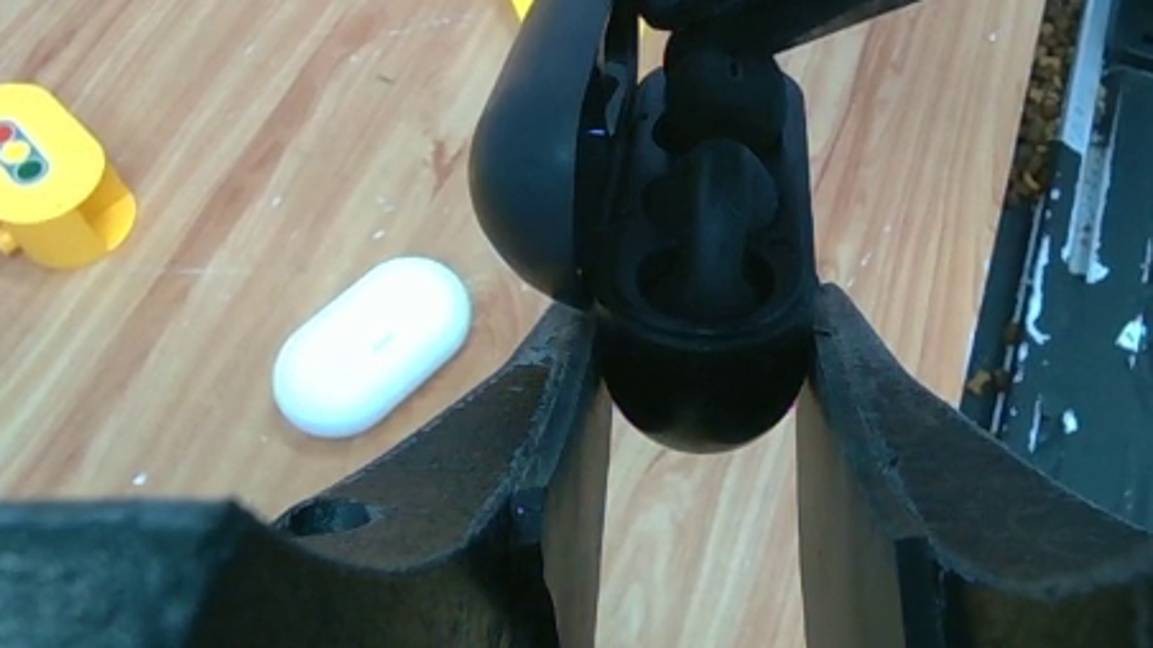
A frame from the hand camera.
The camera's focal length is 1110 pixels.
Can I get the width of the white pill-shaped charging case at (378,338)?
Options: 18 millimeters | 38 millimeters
38 millimeters
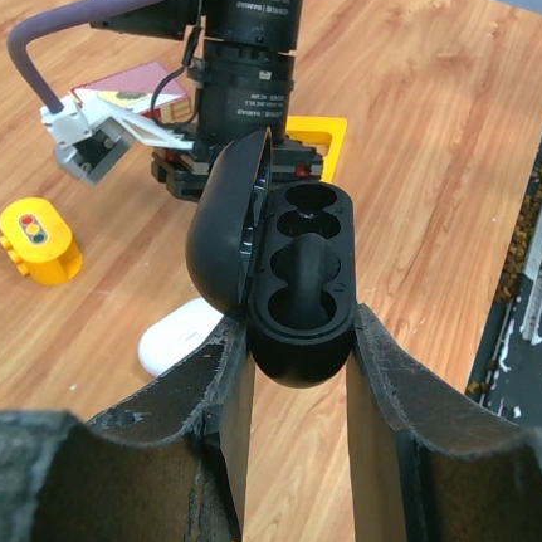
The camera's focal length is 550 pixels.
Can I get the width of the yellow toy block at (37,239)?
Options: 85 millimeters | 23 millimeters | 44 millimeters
44 millimeters
